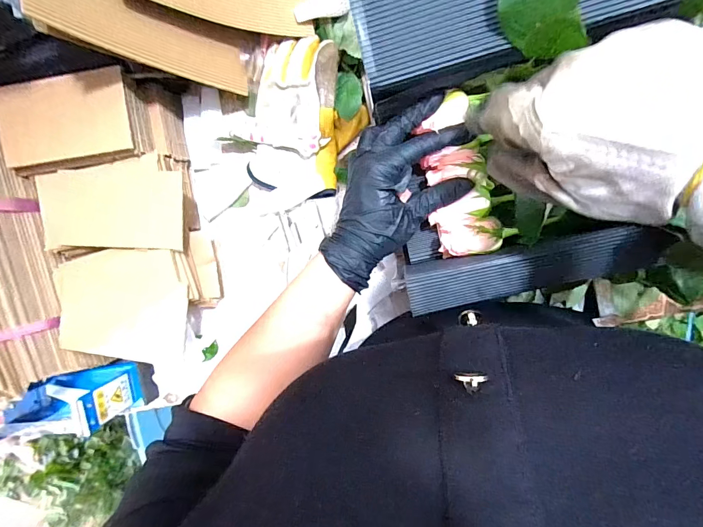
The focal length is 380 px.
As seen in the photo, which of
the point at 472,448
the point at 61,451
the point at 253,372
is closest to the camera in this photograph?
the point at 472,448

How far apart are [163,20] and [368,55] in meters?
0.24

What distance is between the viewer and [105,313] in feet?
1.40

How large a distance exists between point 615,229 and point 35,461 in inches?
89.48

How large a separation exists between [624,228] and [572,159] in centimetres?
12.4

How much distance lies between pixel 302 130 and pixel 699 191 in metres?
0.38

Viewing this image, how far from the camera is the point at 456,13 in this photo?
25.6 centimetres

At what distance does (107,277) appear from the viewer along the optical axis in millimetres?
414

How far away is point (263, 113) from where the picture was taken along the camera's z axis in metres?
0.47

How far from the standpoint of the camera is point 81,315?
414 mm

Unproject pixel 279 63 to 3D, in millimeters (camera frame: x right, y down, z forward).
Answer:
(-85, -237, 447)

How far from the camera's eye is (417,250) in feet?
1.12

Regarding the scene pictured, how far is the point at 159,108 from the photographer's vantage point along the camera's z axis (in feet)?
1.40

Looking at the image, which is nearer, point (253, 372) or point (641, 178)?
point (641, 178)

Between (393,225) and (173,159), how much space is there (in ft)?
0.96

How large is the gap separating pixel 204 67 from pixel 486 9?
29.8cm

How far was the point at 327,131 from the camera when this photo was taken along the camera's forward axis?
44.6 cm

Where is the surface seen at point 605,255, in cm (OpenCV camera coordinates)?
(19.0, -0.6, 28.1)

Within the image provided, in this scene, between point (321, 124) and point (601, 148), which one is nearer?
point (601, 148)

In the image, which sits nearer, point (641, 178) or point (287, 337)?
point (641, 178)

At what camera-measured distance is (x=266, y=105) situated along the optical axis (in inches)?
18.12

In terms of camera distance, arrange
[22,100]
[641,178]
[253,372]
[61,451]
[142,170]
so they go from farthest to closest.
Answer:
[61,451] > [142,170] > [22,100] > [253,372] > [641,178]

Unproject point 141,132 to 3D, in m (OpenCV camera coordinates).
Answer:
(-0.223, -0.139, 0.398)
